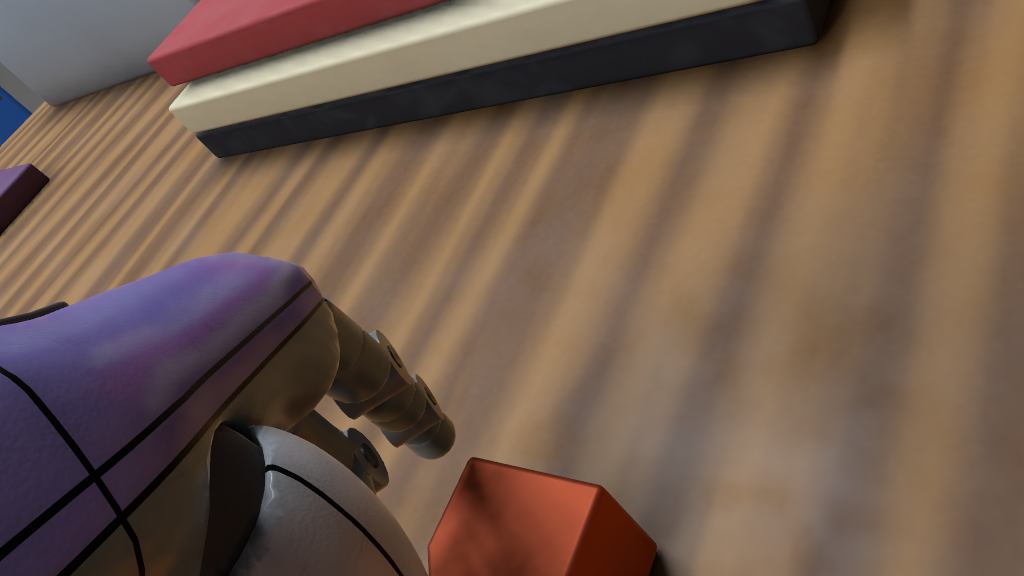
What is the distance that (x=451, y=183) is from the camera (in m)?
0.378

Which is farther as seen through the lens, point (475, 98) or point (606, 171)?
point (475, 98)

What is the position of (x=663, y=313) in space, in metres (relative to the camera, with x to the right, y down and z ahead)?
(0.051, 0.009, 0.258)

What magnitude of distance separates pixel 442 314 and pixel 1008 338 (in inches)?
7.79

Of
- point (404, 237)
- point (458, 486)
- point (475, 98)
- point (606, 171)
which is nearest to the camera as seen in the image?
point (458, 486)

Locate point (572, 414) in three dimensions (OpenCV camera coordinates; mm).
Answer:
(20, 41, 250)

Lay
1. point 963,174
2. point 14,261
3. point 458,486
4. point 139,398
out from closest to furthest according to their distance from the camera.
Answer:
point 139,398 < point 458,486 < point 963,174 < point 14,261

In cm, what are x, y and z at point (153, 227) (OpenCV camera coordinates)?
(-25.5, -4.3, 54.3)

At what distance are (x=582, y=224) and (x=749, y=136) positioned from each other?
7.2cm

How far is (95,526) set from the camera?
62mm

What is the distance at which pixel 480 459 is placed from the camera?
20.8 centimetres

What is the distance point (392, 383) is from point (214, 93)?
1.256ft

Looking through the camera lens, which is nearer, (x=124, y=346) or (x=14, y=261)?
(x=124, y=346)

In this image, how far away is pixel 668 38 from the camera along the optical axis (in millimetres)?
326

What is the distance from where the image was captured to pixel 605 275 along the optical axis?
28.3 cm

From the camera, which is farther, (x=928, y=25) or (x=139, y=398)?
(x=928, y=25)

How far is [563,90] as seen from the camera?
374mm

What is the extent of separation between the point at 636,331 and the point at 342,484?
7.03 inches

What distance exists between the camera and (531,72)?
37.2 cm

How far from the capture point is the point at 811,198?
256mm

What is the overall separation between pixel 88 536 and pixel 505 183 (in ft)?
0.991

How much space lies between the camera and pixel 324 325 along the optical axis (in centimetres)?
12.7

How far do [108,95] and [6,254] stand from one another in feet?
0.875
